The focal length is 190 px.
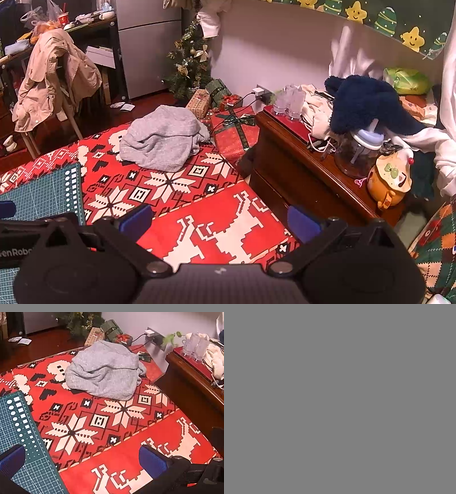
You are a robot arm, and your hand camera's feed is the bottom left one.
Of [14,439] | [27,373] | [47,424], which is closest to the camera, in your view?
[14,439]

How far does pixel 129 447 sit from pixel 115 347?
10.61 inches

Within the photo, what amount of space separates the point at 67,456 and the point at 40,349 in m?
1.259

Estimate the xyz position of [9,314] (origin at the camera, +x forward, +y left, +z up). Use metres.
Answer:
(1.278, 0.855, 0.781)

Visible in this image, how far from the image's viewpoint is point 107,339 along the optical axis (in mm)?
1287

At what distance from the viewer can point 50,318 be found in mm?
1485

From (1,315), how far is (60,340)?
2.025 ft

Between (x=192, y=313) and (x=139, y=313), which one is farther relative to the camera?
(x=139, y=313)

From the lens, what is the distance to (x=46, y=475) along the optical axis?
0.282 m

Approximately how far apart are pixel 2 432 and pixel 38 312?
141.2 centimetres

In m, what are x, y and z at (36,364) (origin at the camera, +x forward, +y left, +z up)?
(0.473, 0.206, 0.108)

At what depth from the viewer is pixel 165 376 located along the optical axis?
0.706 metres

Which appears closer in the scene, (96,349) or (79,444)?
(79,444)

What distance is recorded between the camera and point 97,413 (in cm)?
39.1

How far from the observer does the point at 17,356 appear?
126.1 centimetres

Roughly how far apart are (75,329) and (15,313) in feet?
1.825

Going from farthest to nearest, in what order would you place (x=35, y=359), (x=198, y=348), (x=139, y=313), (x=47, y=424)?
(x=35, y=359), (x=139, y=313), (x=198, y=348), (x=47, y=424)

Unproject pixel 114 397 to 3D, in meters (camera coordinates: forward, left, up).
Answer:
(0.418, -0.004, 0.013)

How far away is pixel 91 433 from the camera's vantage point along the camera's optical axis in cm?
35.7

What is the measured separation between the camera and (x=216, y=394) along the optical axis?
0.531 m

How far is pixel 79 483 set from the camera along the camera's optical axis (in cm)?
28.6

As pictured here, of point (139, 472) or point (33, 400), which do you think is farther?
point (33, 400)

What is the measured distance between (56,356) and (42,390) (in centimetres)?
13.9
